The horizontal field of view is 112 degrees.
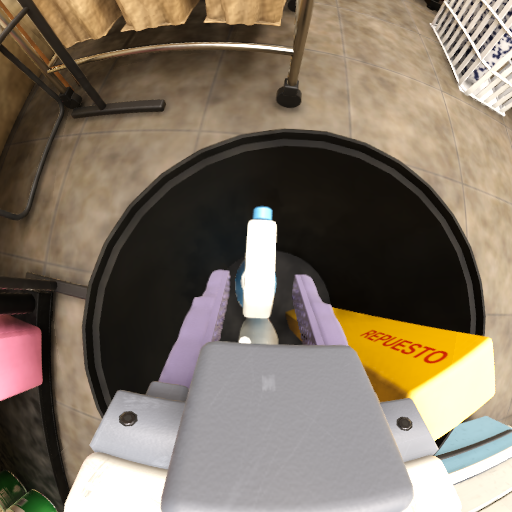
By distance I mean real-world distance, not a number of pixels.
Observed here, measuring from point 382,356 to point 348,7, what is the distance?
1.09 m

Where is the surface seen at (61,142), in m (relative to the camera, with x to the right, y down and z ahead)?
(-0.509, -0.297, 0.510)

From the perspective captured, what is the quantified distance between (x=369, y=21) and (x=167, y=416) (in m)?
1.09

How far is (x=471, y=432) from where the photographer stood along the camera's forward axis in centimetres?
34.2

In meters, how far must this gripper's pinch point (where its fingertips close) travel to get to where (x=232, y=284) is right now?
0.31

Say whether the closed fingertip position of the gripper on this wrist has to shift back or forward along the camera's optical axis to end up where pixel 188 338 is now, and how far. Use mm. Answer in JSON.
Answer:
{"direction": "back", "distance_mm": 71}

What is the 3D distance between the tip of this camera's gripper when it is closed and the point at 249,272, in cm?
3.8

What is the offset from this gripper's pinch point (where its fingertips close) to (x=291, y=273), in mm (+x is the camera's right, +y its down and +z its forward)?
(61, 14, 308)

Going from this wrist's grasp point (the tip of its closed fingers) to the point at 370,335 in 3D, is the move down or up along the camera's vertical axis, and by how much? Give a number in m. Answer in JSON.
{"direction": "down", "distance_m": 0.038}

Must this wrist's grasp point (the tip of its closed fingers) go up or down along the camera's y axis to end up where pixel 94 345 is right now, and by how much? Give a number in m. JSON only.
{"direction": "down", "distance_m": 0.043}

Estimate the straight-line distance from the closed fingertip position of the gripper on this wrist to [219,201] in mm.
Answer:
96

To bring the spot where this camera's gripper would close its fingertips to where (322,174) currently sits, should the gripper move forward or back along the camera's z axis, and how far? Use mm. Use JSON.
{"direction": "forward", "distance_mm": 38}

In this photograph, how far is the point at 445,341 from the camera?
10.5 centimetres

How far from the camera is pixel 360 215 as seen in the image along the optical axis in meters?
0.24

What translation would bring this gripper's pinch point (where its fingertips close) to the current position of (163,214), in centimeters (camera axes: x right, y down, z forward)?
(-7.1, -4.9, 1.5)

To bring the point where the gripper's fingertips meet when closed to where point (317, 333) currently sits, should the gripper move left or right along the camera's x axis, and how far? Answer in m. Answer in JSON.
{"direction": "right", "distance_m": 0.022}

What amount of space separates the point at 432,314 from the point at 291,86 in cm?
47.6

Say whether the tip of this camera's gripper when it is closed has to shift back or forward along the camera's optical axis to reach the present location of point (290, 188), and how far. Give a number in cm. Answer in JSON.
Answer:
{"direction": "forward", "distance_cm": 6.8}

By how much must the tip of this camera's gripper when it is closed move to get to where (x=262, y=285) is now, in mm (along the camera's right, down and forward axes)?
(2, 5, 34)

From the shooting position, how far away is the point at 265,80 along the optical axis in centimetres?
53.5
